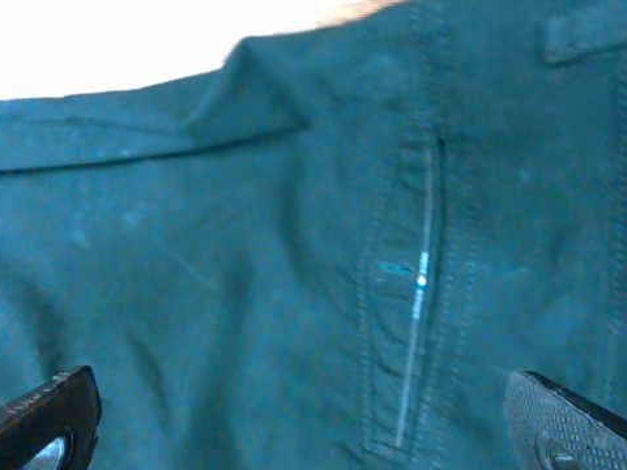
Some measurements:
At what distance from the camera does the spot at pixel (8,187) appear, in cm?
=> 28.5 cm
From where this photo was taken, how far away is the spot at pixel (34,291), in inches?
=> 10.3 in
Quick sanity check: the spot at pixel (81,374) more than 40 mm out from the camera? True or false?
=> true
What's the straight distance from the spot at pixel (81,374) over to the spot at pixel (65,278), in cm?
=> 19.8 cm
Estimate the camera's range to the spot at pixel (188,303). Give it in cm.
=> 22.2 cm
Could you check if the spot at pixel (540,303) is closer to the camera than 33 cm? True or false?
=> true
